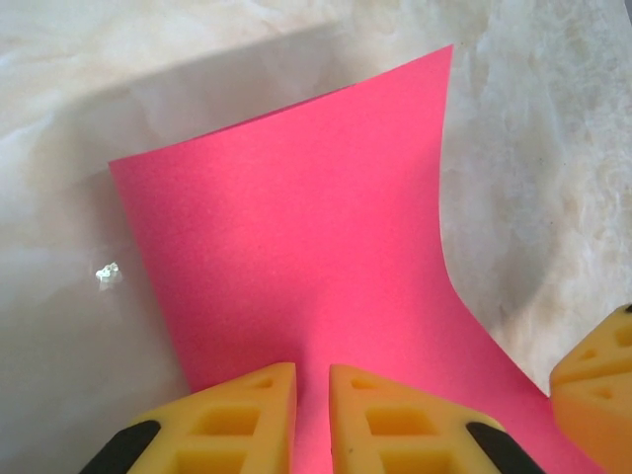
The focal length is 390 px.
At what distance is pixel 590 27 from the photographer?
0.947 ft

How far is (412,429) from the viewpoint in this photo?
7.1cm

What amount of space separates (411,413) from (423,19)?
0.151 m

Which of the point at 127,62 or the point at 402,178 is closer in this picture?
the point at 127,62

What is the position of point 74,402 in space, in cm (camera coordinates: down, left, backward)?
(3.0, 4.4, -7.2)

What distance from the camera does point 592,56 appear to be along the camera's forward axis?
28.3cm

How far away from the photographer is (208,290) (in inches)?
3.47

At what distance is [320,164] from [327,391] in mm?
62

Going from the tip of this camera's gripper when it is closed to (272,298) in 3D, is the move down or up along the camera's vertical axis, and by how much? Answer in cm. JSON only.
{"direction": "up", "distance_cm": 2.0}

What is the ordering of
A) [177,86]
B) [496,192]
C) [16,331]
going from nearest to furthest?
[16,331], [177,86], [496,192]

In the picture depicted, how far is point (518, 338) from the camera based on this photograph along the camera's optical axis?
0.171m

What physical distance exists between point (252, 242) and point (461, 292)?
0.304ft

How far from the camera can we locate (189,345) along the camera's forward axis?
85 mm

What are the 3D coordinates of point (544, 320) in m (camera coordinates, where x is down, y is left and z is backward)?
(0.039, -0.114, -0.188)

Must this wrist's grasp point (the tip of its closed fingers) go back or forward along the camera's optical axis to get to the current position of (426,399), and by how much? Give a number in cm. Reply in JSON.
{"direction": "back", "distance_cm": 2.2}

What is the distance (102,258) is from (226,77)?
0.178 ft

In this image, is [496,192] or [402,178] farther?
[496,192]

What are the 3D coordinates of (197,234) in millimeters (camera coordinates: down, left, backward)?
(-1, 25, -87)

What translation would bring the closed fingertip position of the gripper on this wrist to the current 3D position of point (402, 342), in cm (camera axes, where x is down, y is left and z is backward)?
(-0.3, -2.8, -2.6)

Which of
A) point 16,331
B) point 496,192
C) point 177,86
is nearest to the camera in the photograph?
point 16,331

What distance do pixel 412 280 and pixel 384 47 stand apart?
8.4cm

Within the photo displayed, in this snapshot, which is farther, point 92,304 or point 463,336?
point 463,336

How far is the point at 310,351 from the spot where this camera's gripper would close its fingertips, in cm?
1.0

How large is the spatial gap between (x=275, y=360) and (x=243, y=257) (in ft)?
0.089

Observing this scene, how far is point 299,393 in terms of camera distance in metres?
0.100

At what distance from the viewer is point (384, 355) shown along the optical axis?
11.7 cm

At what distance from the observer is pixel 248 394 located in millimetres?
73
